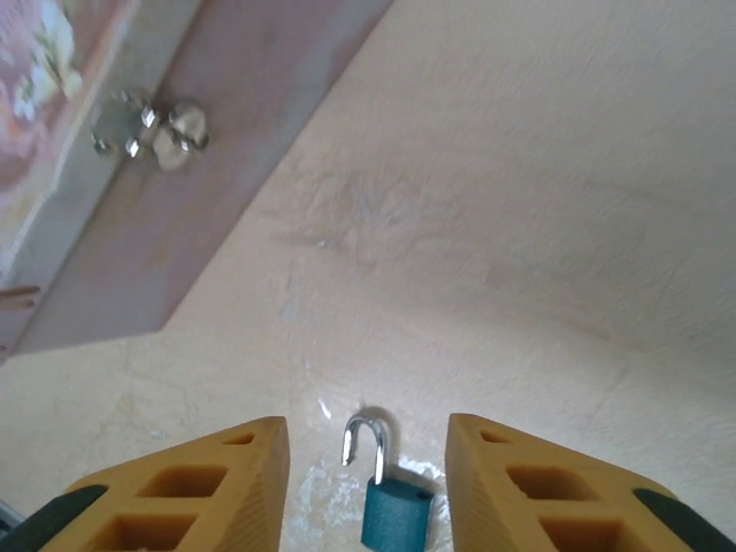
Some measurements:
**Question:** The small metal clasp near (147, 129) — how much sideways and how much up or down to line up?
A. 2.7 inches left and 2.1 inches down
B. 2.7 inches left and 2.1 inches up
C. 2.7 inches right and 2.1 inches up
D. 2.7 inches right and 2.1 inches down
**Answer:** B

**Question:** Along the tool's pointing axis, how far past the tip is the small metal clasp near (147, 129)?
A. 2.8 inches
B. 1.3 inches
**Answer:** A

